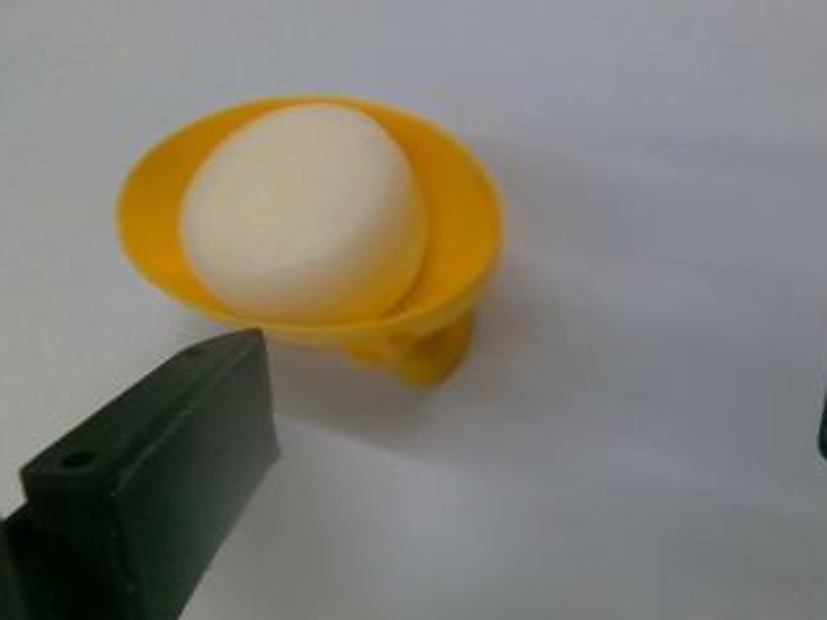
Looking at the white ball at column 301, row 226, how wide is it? 0.068m
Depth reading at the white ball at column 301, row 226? 0.144m
